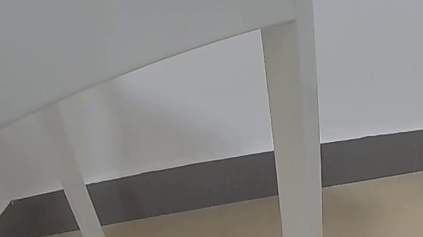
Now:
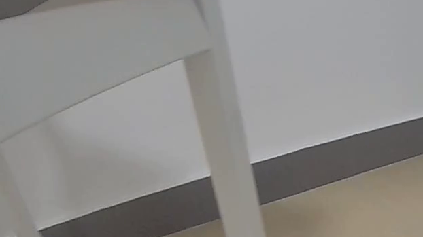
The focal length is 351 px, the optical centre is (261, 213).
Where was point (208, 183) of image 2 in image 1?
[270, 158]
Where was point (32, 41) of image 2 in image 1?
out of view
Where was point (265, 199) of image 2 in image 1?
[327, 183]
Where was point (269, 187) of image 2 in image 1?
[327, 171]
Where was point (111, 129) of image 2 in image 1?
[172, 91]
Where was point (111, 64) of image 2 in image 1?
[181, 25]
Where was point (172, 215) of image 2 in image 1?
[224, 186]
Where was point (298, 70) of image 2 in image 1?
[375, 53]
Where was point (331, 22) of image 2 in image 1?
[416, 6]
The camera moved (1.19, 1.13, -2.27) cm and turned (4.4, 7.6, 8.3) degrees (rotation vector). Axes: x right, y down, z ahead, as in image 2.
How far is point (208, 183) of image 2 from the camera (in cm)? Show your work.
Same point in image 1: (270, 158)
Lens distortion: small
With the camera's turn undone = (270, 158) rotated by (-4.4, -7.6, -8.3) degrees = (217, 188)
Shift in x = 217 - 208 = 9 px, too small to triangulate
Estimated depth ~ 63.9 cm
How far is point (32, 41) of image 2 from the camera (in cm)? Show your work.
Same point in image 1: out of view, so can't triangulate
Estimated depth ~ 10.4 cm
